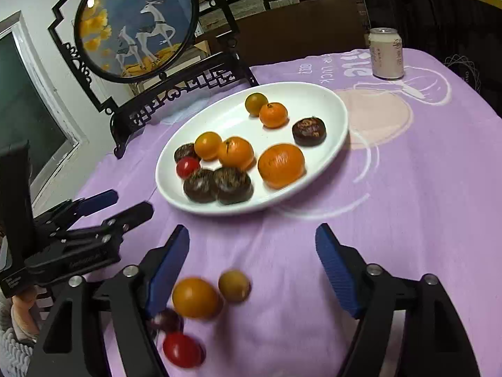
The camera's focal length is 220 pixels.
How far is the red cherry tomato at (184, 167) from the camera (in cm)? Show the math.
Actual size ≈ 2.9 cm
Edge pixels: (177, 173), (196, 159)
Size in the image = √((196 − 177)² + (173 − 159)²) = 24 px
Depth = focal length × actual size / size in the image = 220 × 2.9 / 24 = 26.6 cm
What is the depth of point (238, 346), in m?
0.120
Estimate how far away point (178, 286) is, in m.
0.142
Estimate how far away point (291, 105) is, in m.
0.313
